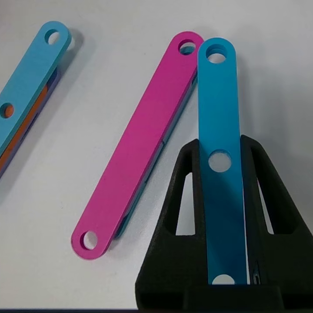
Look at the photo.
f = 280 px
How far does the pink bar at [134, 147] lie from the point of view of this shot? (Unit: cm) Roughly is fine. 15
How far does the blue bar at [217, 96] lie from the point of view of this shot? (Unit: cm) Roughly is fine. 13
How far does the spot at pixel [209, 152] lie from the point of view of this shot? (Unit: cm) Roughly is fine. 12
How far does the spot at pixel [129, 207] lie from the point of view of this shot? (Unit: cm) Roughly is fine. 15
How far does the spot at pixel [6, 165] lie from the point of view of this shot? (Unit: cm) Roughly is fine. 18
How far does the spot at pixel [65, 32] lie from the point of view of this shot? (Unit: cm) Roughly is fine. 17
